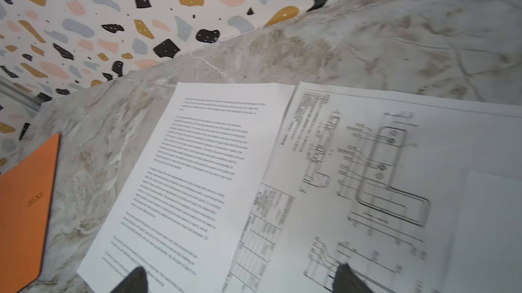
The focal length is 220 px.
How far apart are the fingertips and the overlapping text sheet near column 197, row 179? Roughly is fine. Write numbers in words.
eighteen centimetres
